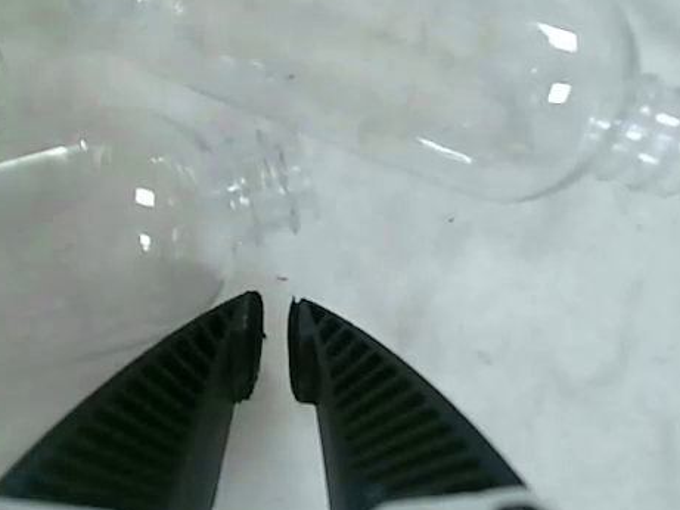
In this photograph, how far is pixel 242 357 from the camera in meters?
0.123

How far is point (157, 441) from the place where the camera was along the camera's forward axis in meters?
0.096

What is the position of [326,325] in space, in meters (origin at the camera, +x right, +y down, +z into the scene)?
(-0.003, 0.013, 0.127)

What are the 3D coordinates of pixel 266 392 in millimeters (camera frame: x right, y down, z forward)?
(-17, 32, 154)

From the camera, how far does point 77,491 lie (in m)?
0.087

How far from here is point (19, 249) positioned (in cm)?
14.6

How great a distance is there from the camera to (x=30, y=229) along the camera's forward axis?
0.481ft

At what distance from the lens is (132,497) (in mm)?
87

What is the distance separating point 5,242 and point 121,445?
0.239 feet

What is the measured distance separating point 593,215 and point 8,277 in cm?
14.5

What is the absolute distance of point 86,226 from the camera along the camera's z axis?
149mm

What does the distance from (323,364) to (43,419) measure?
0.073 m

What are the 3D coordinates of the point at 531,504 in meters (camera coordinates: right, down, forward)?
(0.023, 0.030, 0.082)

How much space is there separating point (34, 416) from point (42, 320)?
0.022m

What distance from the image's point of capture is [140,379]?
10.7 centimetres

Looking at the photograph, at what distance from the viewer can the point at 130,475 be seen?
9.0cm
